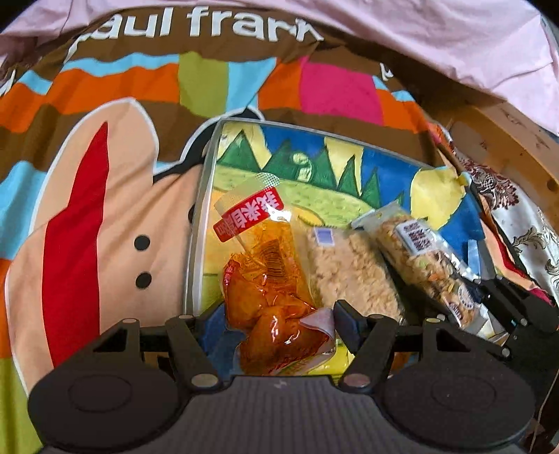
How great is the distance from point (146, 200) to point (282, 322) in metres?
0.155

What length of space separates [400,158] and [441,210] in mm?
98

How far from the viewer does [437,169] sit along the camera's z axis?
0.320 meters

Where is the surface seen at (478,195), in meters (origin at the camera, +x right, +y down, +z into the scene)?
(0.326, -0.079, 0.333)

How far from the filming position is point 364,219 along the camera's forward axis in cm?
25.5

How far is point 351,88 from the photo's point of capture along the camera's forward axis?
314mm

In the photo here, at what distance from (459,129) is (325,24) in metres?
0.421

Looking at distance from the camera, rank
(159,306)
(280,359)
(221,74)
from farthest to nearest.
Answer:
(221,74) → (159,306) → (280,359)

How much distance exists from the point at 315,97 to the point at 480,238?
0.957 feet

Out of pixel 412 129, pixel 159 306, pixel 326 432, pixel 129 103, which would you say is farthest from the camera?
pixel 412 129

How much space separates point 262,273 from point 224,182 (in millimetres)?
144

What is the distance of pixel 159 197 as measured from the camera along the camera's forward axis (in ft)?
0.661

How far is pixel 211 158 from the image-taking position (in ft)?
0.760

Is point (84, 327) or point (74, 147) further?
point (74, 147)

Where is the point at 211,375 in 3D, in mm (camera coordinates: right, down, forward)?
(-18, 35, 60)

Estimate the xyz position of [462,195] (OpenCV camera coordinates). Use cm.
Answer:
(26.7, -7.1, 31.2)

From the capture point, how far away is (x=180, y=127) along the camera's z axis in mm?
224

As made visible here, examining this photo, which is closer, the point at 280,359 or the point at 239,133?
the point at 280,359

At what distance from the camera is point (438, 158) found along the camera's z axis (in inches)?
13.82

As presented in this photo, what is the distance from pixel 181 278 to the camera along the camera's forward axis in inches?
7.02

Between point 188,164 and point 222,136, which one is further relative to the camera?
point 222,136

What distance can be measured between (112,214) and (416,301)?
260 millimetres

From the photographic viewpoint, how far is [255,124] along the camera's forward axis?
0.858 ft
